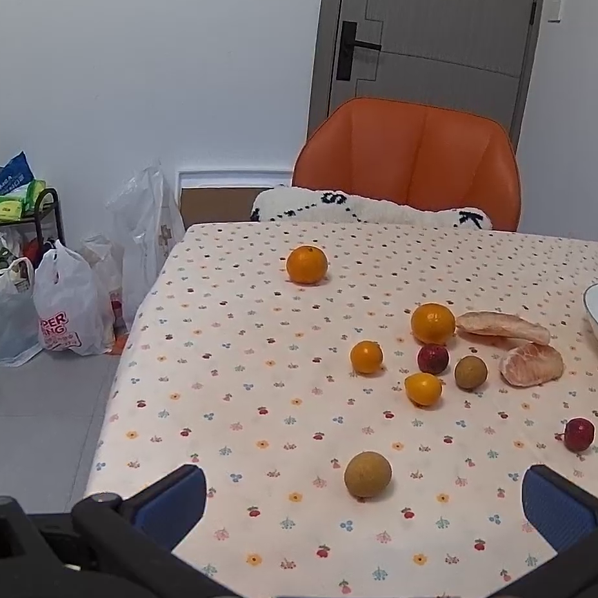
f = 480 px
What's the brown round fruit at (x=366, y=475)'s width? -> The brown round fruit at (x=366, y=475): about 0.028 m.
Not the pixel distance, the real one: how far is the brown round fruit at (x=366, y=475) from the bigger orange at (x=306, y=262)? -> I get 0.271 m.
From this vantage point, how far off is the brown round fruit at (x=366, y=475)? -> Approximately 0.269 m.
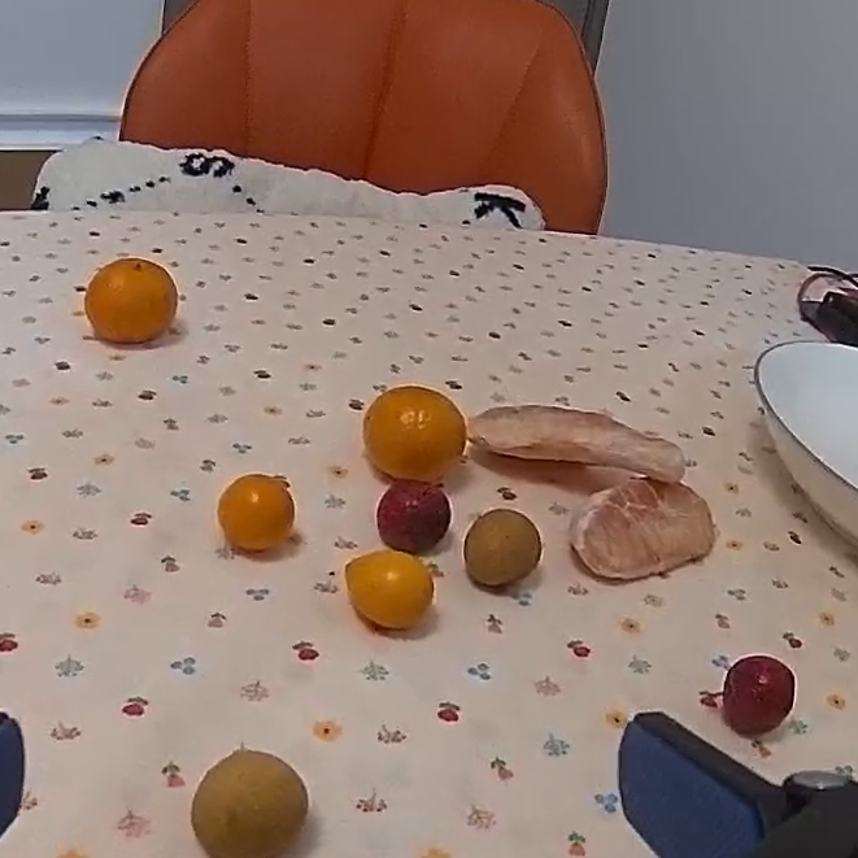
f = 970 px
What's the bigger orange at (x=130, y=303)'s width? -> The bigger orange at (x=130, y=303): about 0.043 m.
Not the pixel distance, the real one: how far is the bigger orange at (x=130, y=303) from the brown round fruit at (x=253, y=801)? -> I get 0.268 m.
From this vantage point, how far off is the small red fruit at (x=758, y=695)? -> Approximately 0.270 m.
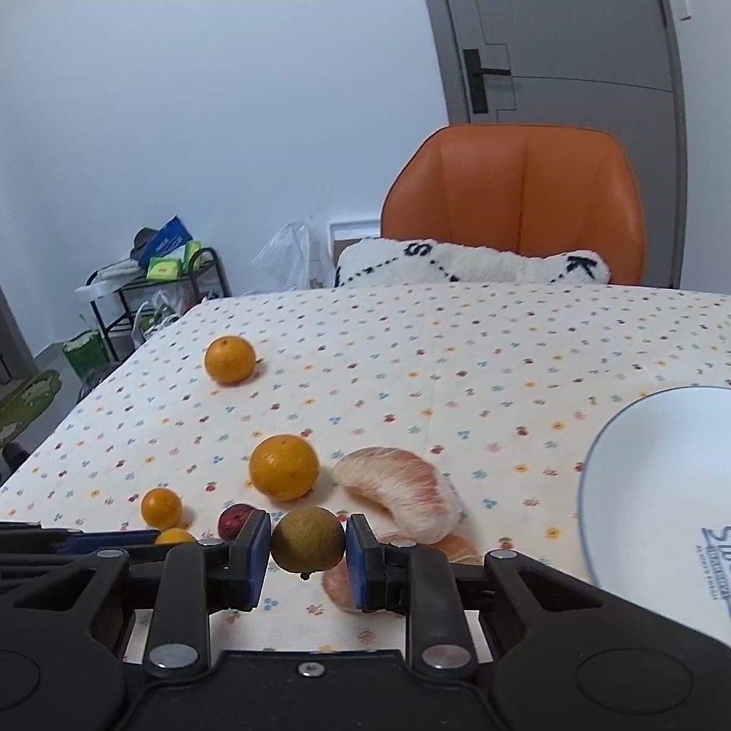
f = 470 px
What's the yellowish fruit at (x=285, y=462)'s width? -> The yellowish fruit at (x=285, y=462): about 0.039 m.
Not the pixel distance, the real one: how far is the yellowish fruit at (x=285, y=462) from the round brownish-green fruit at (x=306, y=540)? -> I get 0.126 m.
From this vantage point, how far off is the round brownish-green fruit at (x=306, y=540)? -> Approximately 0.125 m.
